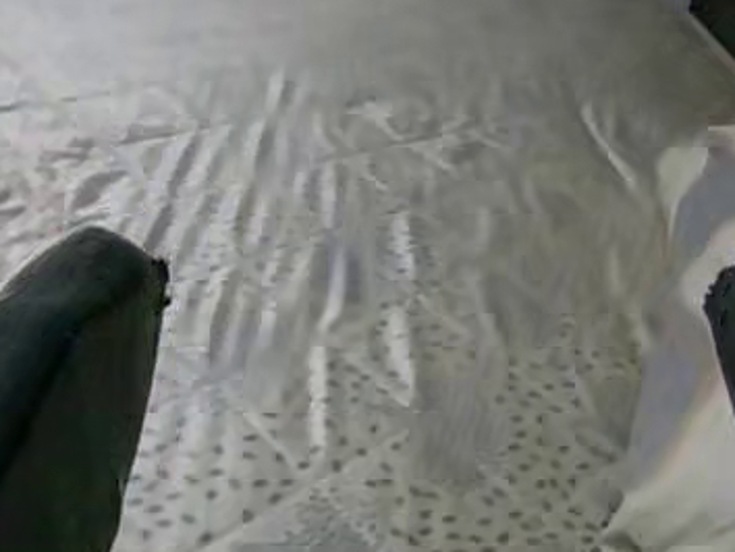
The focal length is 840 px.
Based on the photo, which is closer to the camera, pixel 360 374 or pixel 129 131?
pixel 360 374

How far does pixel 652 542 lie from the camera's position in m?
0.50

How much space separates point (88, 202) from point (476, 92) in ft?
1.75

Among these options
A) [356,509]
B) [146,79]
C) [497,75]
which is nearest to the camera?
[356,509]

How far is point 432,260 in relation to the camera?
0.75 meters

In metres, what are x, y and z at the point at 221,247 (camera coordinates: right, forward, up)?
(-0.118, 0.697, 0.023)

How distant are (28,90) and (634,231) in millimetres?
620

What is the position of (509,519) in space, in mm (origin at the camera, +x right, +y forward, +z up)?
(89, 539, -151)

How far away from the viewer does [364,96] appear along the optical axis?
978 mm

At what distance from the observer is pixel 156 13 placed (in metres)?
1.04

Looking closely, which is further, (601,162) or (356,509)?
(601,162)

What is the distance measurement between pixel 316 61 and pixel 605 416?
587 millimetres

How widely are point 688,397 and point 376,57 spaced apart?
0.68 m

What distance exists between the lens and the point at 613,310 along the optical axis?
0.75 m

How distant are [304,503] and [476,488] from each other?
11.4 centimetres

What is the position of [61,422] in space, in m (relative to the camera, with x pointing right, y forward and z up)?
(-0.025, 0.072, -0.012)

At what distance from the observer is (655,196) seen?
0.94 metres

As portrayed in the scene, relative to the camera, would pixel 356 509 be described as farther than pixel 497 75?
No

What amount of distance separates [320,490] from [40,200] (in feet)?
1.15

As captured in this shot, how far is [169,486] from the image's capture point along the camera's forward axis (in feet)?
1.65

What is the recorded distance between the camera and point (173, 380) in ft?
1.87

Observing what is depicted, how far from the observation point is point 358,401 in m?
0.59

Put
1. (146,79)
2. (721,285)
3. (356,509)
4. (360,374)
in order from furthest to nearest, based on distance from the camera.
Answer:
(146,79) → (360,374) → (356,509) → (721,285)
